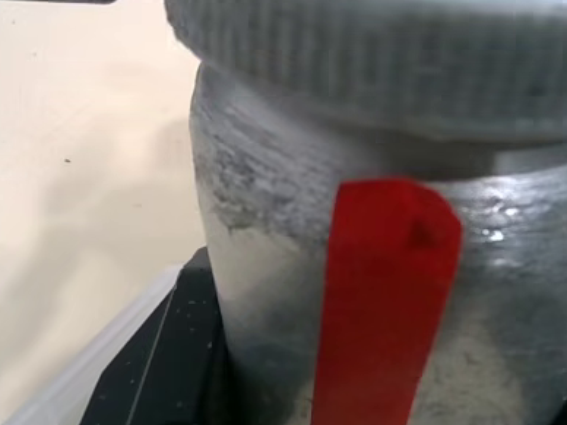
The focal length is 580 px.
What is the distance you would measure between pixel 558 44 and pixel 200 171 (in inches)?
1.40

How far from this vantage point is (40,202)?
1.109 ft

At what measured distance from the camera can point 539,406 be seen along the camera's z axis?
59 mm

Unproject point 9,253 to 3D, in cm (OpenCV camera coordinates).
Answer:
(-14.0, 2.1, 30.5)

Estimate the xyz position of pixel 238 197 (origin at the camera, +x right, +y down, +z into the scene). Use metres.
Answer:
(-0.004, -0.001, 0.057)

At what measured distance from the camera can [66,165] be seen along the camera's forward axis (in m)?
0.37

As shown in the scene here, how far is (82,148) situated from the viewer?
0.38m

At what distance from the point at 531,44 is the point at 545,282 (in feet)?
0.07

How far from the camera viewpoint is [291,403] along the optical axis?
0.06m

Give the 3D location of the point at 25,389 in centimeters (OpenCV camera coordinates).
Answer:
(-10.4, 7.2, 23.9)

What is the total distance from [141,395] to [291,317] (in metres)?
0.02

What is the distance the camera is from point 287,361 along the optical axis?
2.30 inches

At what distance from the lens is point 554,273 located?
0.174 feet

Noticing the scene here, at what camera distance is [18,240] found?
1.027 ft

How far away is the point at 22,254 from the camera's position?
304 mm

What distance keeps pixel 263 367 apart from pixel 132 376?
1.5cm
